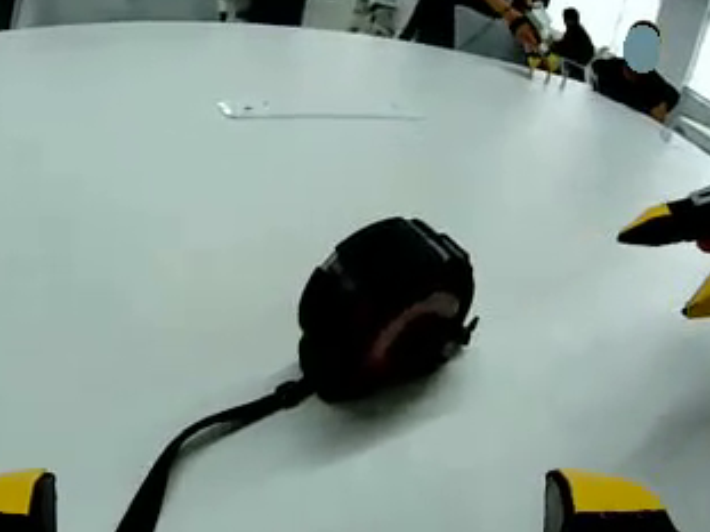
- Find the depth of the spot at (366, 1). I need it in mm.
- about 4397 mm
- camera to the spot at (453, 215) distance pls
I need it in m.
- about 0.439 m
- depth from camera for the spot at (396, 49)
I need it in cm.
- about 114.7 cm
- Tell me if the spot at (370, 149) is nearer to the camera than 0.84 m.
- yes
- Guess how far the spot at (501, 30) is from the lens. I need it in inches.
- about 56.1 in
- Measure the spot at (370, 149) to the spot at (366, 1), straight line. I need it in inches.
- about 183.1 in
